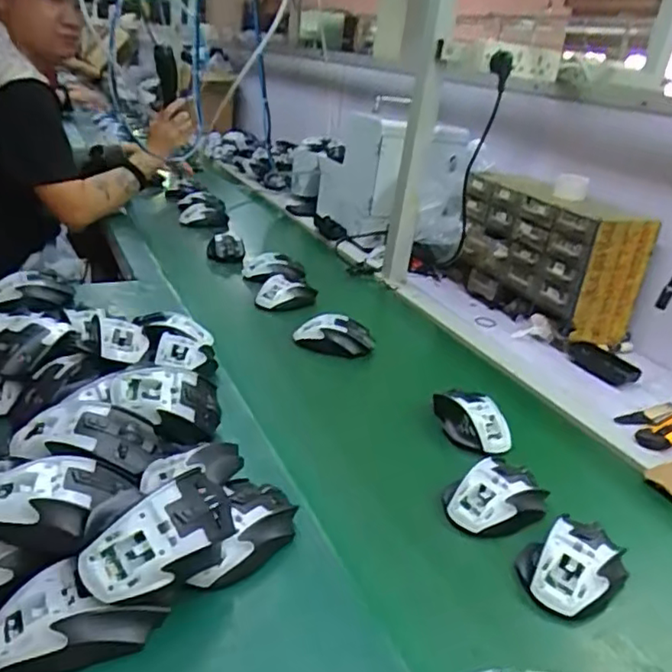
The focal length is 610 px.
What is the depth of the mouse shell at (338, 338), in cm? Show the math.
Edges: (294, 331), (374, 346)
True size ≈ 12.2 cm
Size in pixels = √((374 − 294)² + (346 − 331)²) = 81 px
Depth = focal length × true size / size in pixels = 610 × 12.2 / 81 = 91.9 cm
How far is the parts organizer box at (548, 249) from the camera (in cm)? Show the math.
Edges: (466, 229), (641, 286)
True size ≈ 33.2 cm
Size in pixels = √((641 − 466)² + (286 − 229)²) = 184 px
Depth = focal length × true size / size in pixels = 610 × 33.2 / 184 = 110.1 cm
